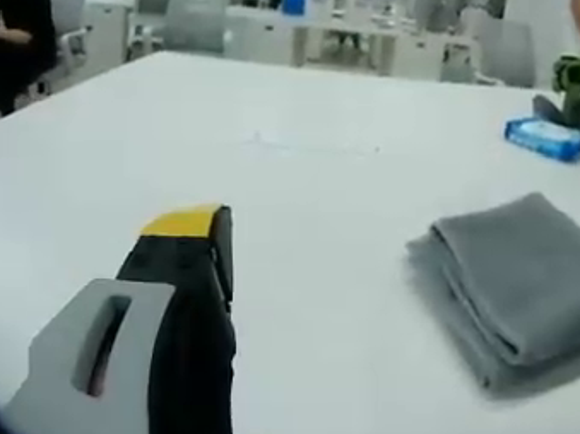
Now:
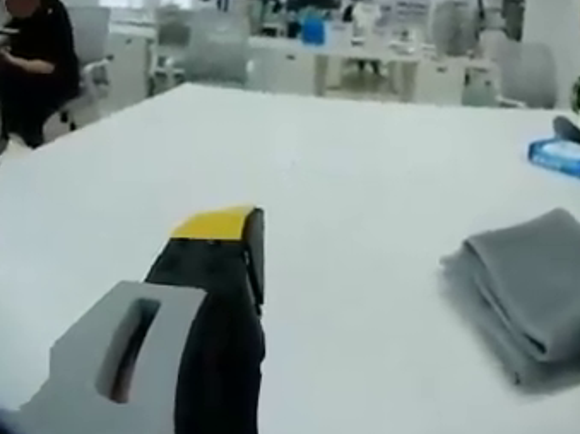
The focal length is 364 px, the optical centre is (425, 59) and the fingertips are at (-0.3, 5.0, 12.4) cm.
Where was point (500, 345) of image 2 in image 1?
[467, 345]
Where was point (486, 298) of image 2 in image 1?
[454, 290]
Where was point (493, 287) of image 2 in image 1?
[462, 279]
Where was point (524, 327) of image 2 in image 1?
[495, 325]
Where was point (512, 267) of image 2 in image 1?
[483, 256]
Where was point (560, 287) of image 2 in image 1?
[533, 281]
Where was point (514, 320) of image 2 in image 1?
[484, 316]
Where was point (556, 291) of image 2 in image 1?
[530, 285]
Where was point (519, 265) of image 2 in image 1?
[490, 255]
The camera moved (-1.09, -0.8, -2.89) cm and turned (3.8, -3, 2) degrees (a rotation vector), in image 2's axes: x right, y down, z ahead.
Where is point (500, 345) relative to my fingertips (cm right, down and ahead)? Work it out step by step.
Match in image 1: (467, 345)
Lens distortion: too large to triangulate
Estimated depth ≈ 22.7 cm
Right of the camera ≈ 6.3 cm
Down from the camera ≈ 23.8 cm
Offset = (right, down, depth) - fingertips = (6.3, 23.8, 22.7) - (-0.3, 5.0, 12.4) = (6.6, 18.8, 10.3) cm
Between the fingers? no
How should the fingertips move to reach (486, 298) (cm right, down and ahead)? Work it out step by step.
Match in image 1: (454, 290)
Lens distortion: too large to triangulate
Estimated depth ≈ 27.1 cm
Right of the camera ≈ 5.5 cm
Down from the camera ≈ 21.4 cm
Offset = (right, down, depth) - fingertips = (5.5, 21.4, 27.1) - (-0.3, 5.0, 12.4) = (5.8, 16.4, 14.7) cm
Between the fingers? no
